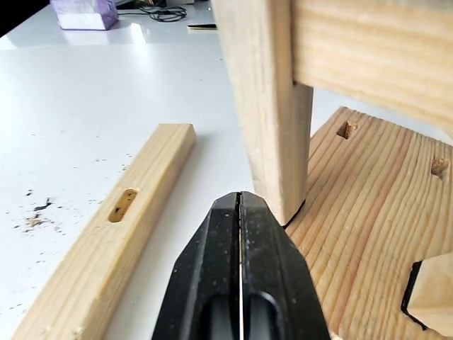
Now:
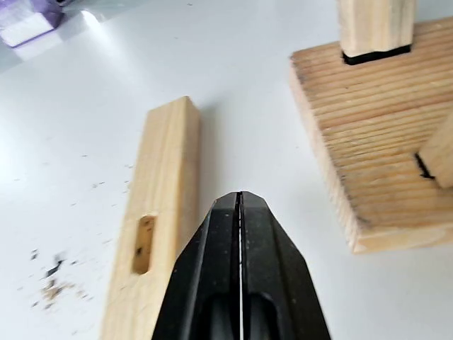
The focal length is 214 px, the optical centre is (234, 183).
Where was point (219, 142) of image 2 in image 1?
[202, 161]
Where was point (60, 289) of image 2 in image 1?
[41, 222]
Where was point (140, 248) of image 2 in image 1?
[118, 208]
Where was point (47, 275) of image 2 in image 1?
[35, 209]
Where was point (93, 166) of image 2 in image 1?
[101, 145]
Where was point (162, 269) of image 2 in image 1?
[129, 223]
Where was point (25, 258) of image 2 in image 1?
[20, 193]
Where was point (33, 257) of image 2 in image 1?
[27, 194]
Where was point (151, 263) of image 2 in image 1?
[123, 220]
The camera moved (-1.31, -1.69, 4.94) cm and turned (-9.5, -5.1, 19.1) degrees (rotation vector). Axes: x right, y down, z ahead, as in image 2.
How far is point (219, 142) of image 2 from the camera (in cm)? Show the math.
Same point in image 1: (202, 161)
Lens distortion: small
Without the rotation = (202, 161) rotated by (9.5, 5.1, -19.1) degrees = (209, 134)
Parallax in x = 209 − 219 = -10 px
Pixels from centre = 209 − 234 = -25 px
Depth = (focal length × move right − pixels from centre × move ahead) / parallax = (214 × (-1.31) − (-25) × 4.94) / (-10) = (-280.34 − (-123.5)) / (-10) = -156.84 / (-10) = 15.7 cm
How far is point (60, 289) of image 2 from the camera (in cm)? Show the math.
Same point in image 1: (41, 222)
Lens distortion: small
Without the rotation = (41, 222) rotated by (9.5, 5.1, -19.1) degrees = (94, 237)
Parallax in y = 237 − 289 = -52 px
Pixels from centre = 237 − 183 = 54 px
Depth = (focal length × move down − pixels from centre × move ahead) / parallax = (214 × (-1.69) − 54 × 4.94) / (-52) = (-361.66 − 266.76) / (-52) = -628.42 / (-52) = 12.1 cm
